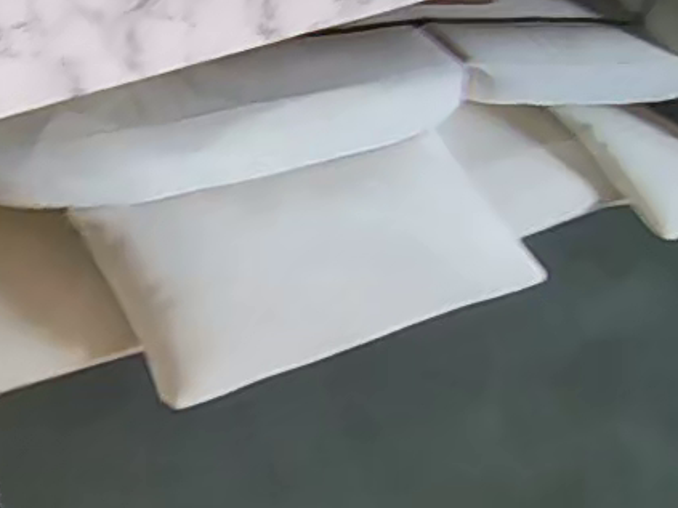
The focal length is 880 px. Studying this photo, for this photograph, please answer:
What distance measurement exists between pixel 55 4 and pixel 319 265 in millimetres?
277

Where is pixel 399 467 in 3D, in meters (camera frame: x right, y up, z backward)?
(0.034, -0.126, -0.529)

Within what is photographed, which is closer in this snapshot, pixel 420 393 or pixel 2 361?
pixel 2 361

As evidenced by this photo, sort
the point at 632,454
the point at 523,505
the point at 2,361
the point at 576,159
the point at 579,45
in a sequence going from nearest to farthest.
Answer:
the point at 2,361, the point at 523,505, the point at 632,454, the point at 576,159, the point at 579,45

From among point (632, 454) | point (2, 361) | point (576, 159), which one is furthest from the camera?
point (576, 159)

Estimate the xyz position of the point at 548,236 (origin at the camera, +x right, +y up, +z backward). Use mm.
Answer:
(147, 10, -698)

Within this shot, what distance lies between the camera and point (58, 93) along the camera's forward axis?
1.361 feet

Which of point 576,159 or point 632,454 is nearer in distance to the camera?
point 632,454

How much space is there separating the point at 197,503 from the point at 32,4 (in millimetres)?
266

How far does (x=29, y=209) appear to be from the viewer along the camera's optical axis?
52.8cm

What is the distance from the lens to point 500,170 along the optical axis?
723 millimetres

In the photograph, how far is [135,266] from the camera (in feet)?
1.753

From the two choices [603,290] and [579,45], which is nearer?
[603,290]

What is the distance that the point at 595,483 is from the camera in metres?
0.571

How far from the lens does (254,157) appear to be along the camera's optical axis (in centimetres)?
60.6

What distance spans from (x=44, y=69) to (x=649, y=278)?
48.0cm

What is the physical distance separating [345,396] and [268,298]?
78 millimetres

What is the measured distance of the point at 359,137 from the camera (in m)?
0.671

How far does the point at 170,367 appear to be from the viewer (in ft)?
1.648

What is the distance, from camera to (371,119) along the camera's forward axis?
0.673 meters

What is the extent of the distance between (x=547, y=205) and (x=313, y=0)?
0.300 m

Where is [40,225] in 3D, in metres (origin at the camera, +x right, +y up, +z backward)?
(-0.183, 0.019, -0.524)

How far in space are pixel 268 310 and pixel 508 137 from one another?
0.288 m
